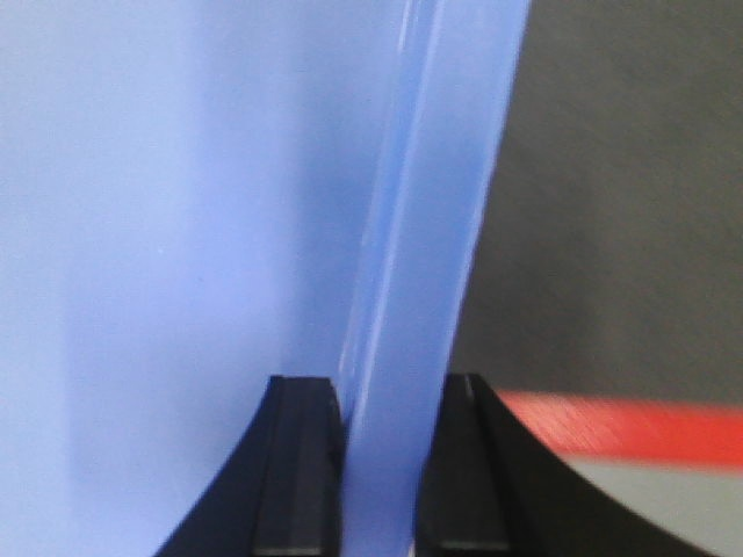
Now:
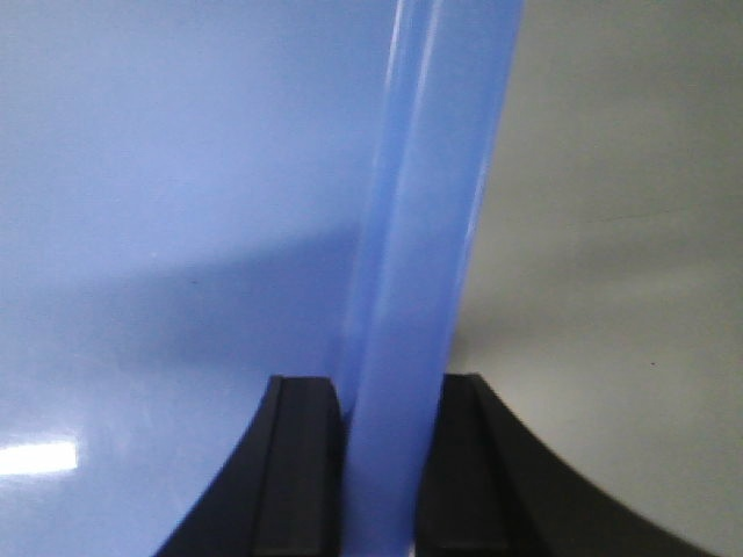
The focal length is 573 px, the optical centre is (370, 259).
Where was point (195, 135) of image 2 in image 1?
[225, 149]
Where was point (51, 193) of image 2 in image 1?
[85, 207]
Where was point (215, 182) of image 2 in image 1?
[244, 196]
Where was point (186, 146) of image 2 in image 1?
[216, 161]
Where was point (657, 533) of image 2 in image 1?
on the gripper
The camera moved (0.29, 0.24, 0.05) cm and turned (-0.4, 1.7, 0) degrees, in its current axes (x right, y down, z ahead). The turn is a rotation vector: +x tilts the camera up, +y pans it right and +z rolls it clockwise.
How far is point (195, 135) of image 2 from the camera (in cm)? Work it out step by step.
Match in image 1: (225, 149)
Lens distortion: small
With the camera's turn undone = (225, 149) rotated by (0.4, -1.7, 0) degrees = (207, 144)
Disparity in x = 207 - 195 = 12 px
Pixels from centre = 207 - 370 = -163 px
Depth = (focal length * move right - pixels from centre * move ahead) / disparity = (573 * 0.29 - (-163) * 0.05) / 12 = (166.17 - (-8.15)) / 12 = 174.32 / 12 = 14.5 cm
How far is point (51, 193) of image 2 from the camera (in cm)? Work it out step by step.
Match in image 1: (85, 207)
Lens distortion: small
With the camera's turn undone = (85, 207) rotated by (0.4, -1.7, 0) degrees = (63, 202)
Disparity in x = 63 - 51 = 12 px
Pixels from centre = 63 - 370 = -307 px
Depth = (focal length * move right - pixels from centre * move ahead) / disparity = (573 * 0.29 - (-307) * 0.05) / 12 = (166.17 - (-15.35)) / 12 = 181.52 / 12 = 15.1 cm
